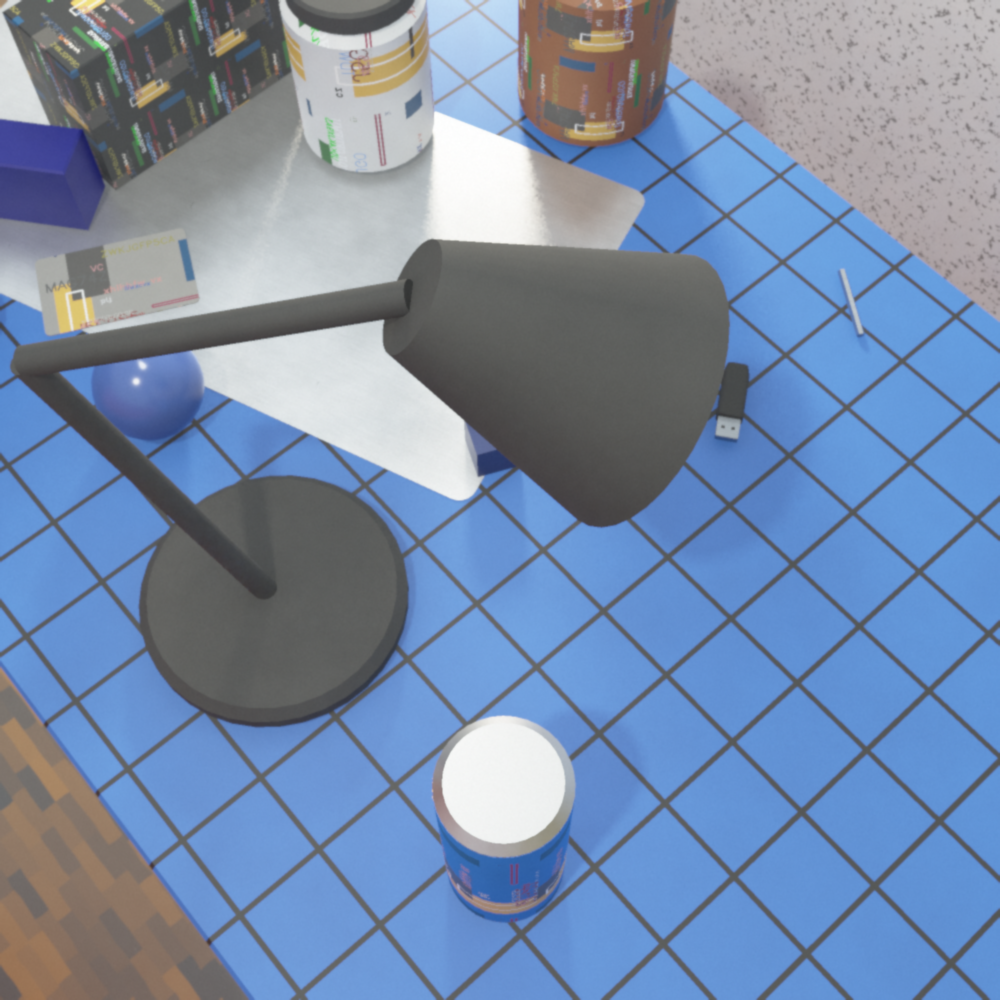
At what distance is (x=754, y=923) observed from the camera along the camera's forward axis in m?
0.609

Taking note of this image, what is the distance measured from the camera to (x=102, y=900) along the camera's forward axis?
4.678 feet

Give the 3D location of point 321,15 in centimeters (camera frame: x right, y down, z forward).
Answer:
(-9.2, -24.8, 70.3)

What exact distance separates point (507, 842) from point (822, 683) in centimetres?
22.9

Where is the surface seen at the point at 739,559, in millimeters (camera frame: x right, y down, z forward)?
(121, 30, 691)

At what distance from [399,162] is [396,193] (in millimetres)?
18

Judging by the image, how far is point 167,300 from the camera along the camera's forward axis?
0.766 metres

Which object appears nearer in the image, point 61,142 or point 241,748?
point 241,748

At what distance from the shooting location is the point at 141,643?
2.208ft

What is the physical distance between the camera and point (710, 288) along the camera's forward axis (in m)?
0.451

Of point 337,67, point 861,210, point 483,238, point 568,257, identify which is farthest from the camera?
point 861,210

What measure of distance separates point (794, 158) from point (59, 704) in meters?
0.807

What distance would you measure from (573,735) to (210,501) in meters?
0.215

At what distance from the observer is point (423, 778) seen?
641 millimetres

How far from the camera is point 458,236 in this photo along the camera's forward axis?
78.6 cm

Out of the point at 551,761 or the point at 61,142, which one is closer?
the point at 551,761

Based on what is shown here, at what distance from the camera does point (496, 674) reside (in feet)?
2.179
